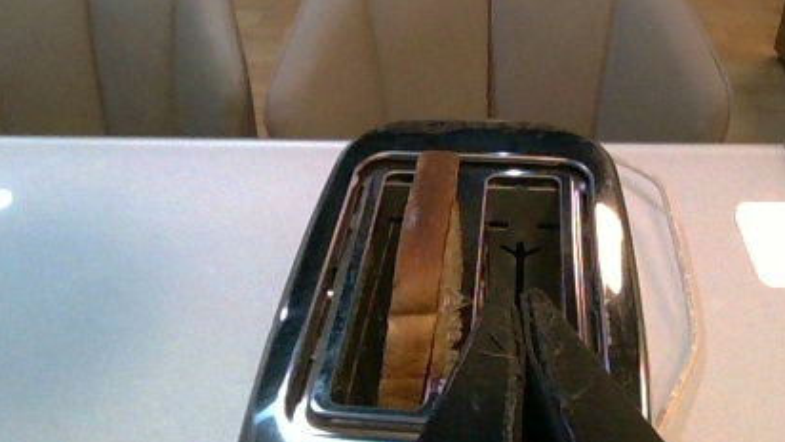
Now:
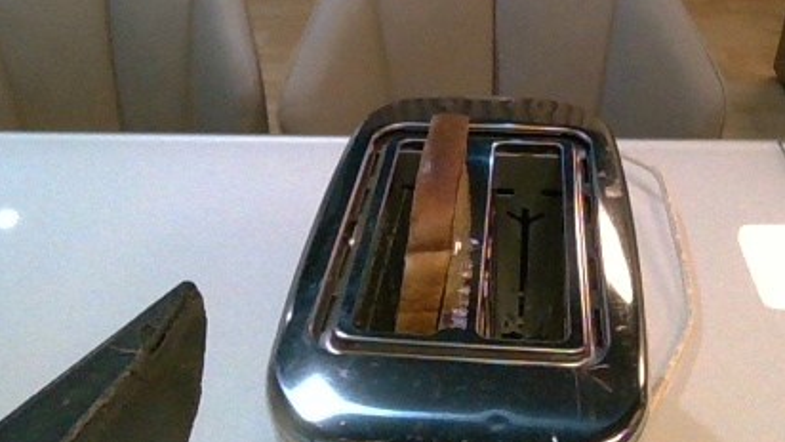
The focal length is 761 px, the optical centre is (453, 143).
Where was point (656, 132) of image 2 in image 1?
[657, 132]
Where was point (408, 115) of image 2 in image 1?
[395, 142]
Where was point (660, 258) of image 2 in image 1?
[661, 274]
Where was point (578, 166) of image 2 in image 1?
[576, 203]
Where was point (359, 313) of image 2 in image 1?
[338, 375]
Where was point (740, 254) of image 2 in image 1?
[744, 269]
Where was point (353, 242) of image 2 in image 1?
[333, 295]
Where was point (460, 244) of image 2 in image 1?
[448, 300]
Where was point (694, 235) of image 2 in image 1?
[697, 248]
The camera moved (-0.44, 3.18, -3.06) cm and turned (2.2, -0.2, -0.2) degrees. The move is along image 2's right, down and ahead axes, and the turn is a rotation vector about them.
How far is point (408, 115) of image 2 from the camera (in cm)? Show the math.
In image 1: (395, 142)
Lens distortion: small
With the camera's turn undone = (395, 142) rotated by (-2.2, 0.2, 0.2) degrees = (398, 171)
Shift in y = 171 - 115 = 56 px
Pixels from centre = 171 - 143 = 28 px
Depth = (focal length * move down - pixels from centre * move ahead) / shift = (761 * 3.18 - 28 * (-3.06)) / 56 = (2419.98 - (-85.68)) / 56 = 2505.66 / 56 = 44.7 cm
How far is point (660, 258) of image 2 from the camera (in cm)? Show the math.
In image 1: (661, 274)
Lens distortion: small
With the camera's turn undone = (661, 274) rotated by (-2.2, 0.2, 0.2) degrees = (665, 305)
Shift in y = 305 - 258 = 47 px
Pixels from centre = 305 - 143 = 162 px
Depth = (focal length * move down - pixels from centre * move ahead) / shift = (761 * 3.18 - 162 * (-3.06)) / 47 = (2419.98 - (-495.72)) / 47 = 2915.7 / 47 = 62.0 cm
